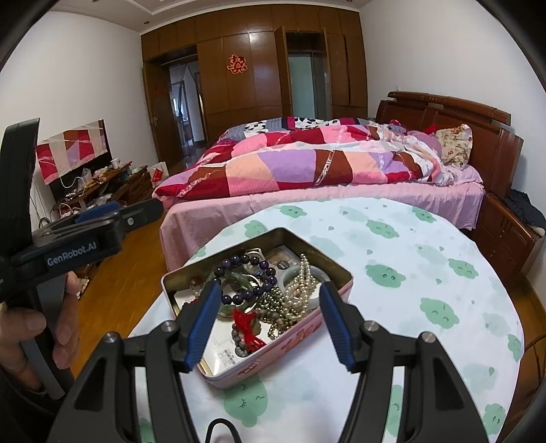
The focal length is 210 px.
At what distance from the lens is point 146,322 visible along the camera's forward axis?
0.783 ft

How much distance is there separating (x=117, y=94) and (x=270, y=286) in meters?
3.03

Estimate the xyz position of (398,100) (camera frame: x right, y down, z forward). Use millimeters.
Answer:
(1586, -1609, 1769)

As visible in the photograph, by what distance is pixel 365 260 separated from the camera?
309 mm

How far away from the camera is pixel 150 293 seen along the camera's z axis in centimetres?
106.9

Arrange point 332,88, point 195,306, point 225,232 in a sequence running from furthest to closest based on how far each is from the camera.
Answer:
point 332,88 > point 225,232 > point 195,306

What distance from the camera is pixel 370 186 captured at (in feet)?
2.89

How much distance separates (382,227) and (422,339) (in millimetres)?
351

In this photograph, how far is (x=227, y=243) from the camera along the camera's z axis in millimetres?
367

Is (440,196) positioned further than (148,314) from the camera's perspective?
Yes

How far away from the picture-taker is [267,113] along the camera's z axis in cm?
286.4

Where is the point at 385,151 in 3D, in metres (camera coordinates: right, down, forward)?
(0.684, -0.470, 1.000)

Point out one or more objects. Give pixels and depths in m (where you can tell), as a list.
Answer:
- tin (307, 334): 0.212 m
- pearl strand (301, 290)

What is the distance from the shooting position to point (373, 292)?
0.26 metres

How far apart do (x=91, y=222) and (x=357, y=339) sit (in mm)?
151

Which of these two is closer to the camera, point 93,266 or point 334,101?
point 93,266

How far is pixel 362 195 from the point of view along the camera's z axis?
0.85 m

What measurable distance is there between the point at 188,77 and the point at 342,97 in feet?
10.14
